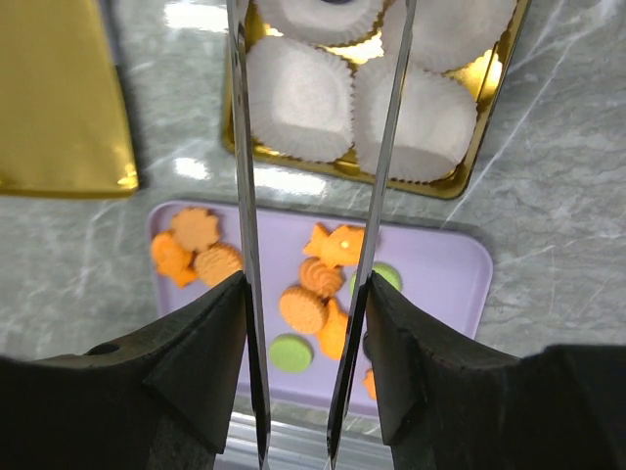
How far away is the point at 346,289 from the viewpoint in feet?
1.160

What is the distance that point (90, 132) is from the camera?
334 mm

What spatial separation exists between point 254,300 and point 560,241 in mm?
273

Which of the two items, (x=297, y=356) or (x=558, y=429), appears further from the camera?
(x=297, y=356)

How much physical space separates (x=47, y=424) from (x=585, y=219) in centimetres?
35.0

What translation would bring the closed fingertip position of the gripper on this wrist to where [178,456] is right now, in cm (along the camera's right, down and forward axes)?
(-2.4, 2.8, -6.9)

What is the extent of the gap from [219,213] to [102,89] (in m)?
0.139

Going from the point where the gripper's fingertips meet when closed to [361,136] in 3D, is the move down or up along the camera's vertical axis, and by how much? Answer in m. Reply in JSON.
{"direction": "up", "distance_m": 0.088}

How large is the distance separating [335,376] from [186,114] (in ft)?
0.955

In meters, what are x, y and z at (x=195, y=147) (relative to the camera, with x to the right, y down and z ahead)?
(-0.107, -0.073, 0.327)

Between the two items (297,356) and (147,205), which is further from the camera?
(297,356)

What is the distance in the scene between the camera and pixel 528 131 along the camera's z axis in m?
0.279

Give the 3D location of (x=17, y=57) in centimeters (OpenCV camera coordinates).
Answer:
(-25.2, -14.6, 31.7)

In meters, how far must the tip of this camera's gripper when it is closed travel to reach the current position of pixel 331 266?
0.186

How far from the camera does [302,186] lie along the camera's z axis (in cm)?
32.6

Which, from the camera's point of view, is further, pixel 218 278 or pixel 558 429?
pixel 218 278

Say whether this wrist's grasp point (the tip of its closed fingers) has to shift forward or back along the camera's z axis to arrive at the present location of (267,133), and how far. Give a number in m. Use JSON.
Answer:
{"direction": "forward", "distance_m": 0.148}

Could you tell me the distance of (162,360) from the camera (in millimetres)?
71

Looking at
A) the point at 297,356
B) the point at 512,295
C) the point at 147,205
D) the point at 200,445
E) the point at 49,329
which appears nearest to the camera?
the point at 200,445

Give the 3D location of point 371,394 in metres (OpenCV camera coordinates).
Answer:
(0.052, 0.166, 0.396)

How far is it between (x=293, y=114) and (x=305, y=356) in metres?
0.237

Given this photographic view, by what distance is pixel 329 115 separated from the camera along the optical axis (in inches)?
11.29

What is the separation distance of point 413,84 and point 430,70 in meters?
0.015

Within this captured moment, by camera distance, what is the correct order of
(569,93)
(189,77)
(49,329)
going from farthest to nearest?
(49,329), (189,77), (569,93)

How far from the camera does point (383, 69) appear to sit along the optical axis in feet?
0.842

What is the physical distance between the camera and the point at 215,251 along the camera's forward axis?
0.351 meters

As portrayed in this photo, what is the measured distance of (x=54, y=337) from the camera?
458mm
